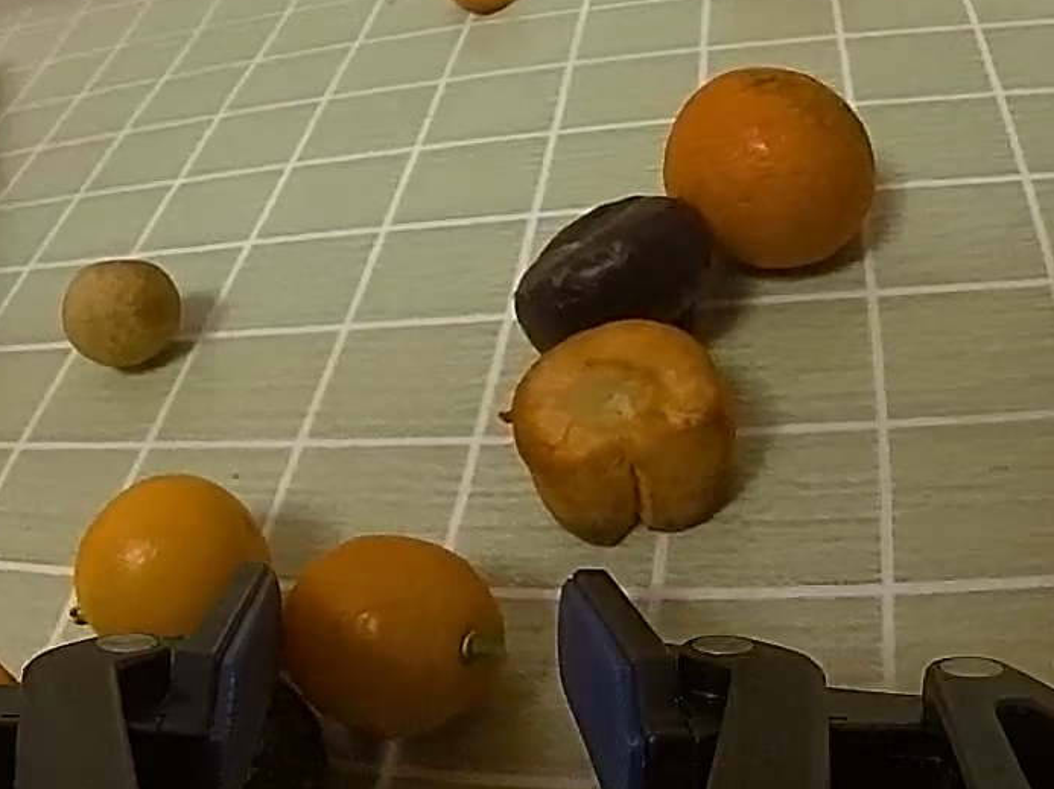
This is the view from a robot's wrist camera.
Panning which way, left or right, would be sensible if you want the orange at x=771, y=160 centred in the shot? Right.
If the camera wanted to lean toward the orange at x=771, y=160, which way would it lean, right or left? Right.
